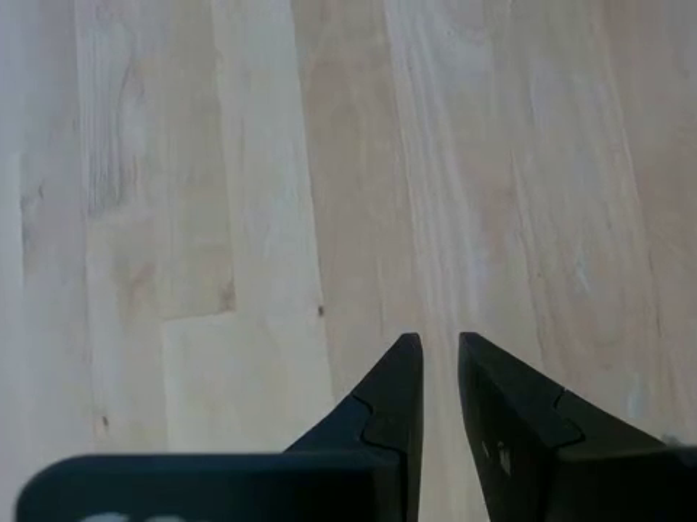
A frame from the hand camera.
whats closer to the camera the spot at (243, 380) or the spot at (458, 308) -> The spot at (458, 308)
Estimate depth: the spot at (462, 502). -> 191 millimetres
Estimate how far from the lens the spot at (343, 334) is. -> 217 millimetres
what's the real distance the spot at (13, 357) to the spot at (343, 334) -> 205 millimetres
